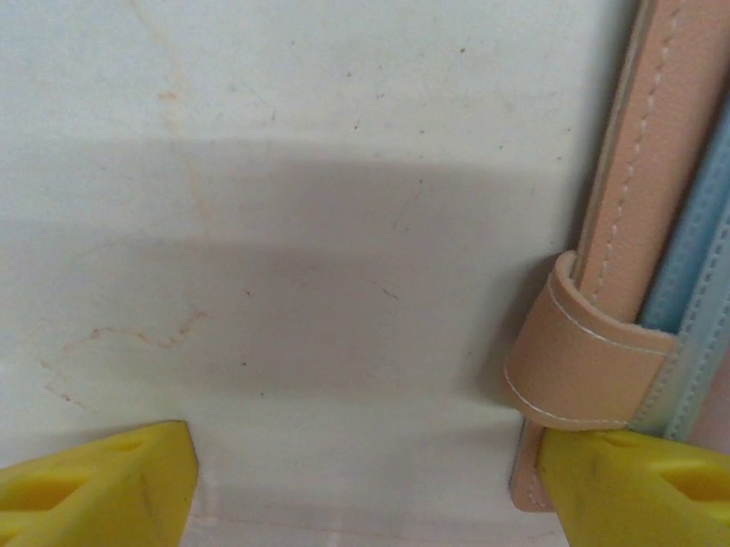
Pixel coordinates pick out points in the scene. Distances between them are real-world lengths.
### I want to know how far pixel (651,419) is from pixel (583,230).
Around 34 millimetres.

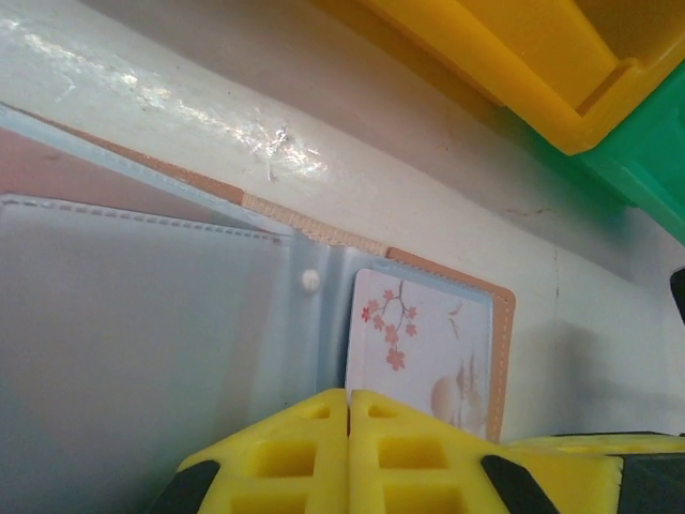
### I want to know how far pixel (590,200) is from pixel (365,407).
Around 176 millimetres.

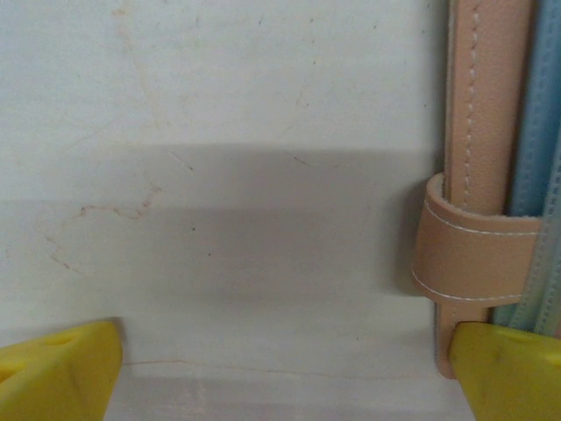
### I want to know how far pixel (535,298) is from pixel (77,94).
Around 103 millimetres.

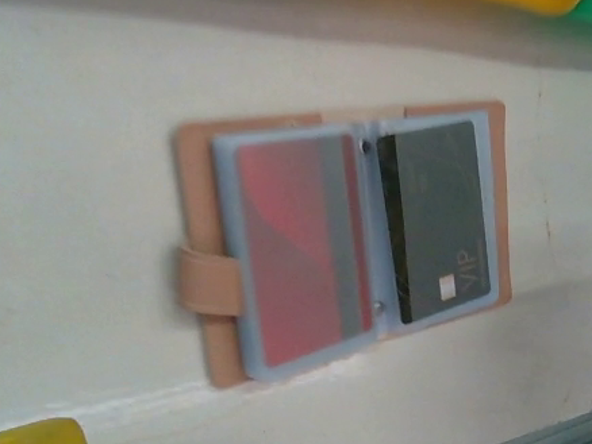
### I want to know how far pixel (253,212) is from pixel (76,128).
Around 66 millimetres.

